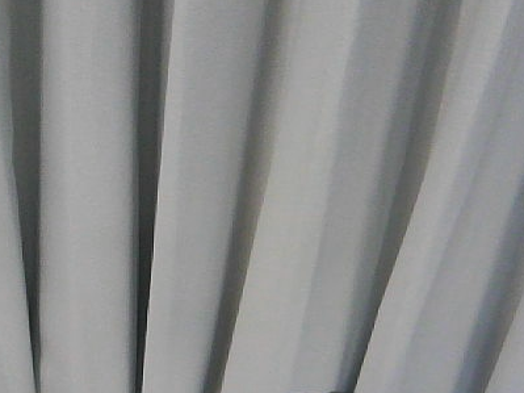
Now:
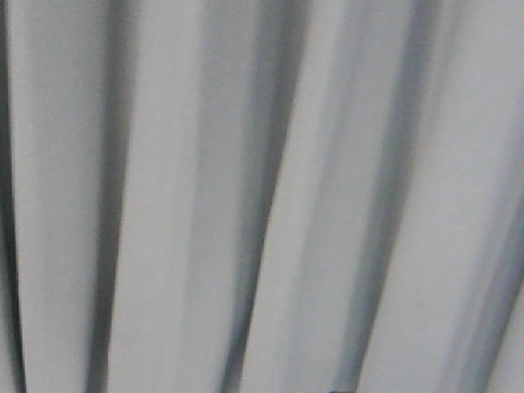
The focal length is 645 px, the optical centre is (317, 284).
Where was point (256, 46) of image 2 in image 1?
[390, 131]
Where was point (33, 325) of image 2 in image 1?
[154, 368]
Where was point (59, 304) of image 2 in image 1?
[180, 352]
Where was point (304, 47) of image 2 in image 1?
[437, 136]
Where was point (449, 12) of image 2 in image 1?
out of view
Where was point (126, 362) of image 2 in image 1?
out of view
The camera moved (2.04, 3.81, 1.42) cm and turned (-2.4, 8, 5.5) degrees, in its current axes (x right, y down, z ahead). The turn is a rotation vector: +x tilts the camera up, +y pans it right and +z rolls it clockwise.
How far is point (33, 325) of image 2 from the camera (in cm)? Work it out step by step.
In image 1: (154, 368)
Lens distortion: small
Corrected for the turn = (154, 368) rotated by (2.4, -8, -5.5) degrees = (63, 364)
Shift in y = 364 − 325 = 39 px
Pixels from centre = 364 − 284 = 80 px
Depth = (focal length × move down − pixels from centre × move ahead) ÷ shift = (645 × 3.81 − 80 × 1.42) ÷ 39 = (2457.45 − 113.6) ÷ 39 = 2343.85 ÷ 39 = 60.1 cm
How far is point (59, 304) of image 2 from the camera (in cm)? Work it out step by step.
In image 1: (180, 352)
Lens distortion: small
Corrected for the turn = (180, 352) rotated by (2.4, -8, -5.5) degrees = (89, 345)
Shift in y = 345 − 304 = 41 px
Pixels from centre = 345 − 284 = 61 px
Depth = (focal length × move down − pixels from centre × move ahead) ÷ shift = (645 × 3.81 − 61 × 1.42) ÷ 41 = (2457.45 − 86.62) ÷ 41 = 2370.83 ÷ 41 = 57.8 cm
